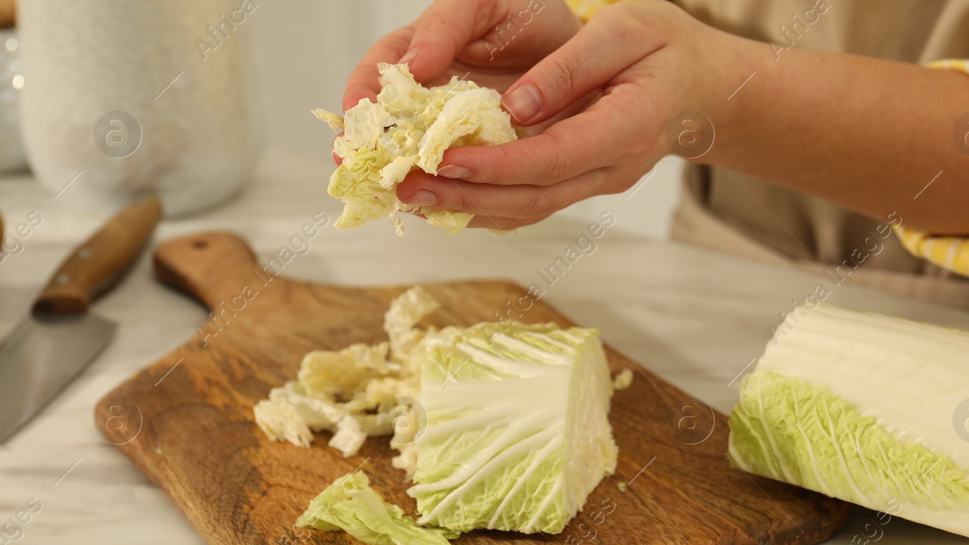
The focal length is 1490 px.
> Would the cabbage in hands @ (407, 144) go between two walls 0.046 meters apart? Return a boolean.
false
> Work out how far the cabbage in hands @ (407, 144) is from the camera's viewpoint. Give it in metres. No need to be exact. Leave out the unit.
0.69
